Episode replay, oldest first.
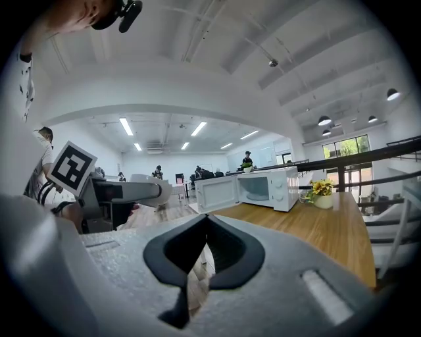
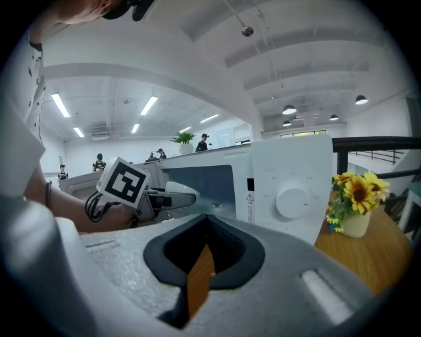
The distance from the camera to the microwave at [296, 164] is 9 cm.
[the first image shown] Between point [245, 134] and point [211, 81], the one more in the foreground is point [211, 81].
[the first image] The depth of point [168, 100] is 135 cm.
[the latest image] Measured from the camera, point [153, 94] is 267 cm away.
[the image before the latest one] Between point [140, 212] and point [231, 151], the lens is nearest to point [140, 212].
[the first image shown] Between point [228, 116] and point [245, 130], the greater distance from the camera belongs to point [245, 130].
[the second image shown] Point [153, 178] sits 34 cm from the camera.
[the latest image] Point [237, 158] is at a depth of 17 cm.
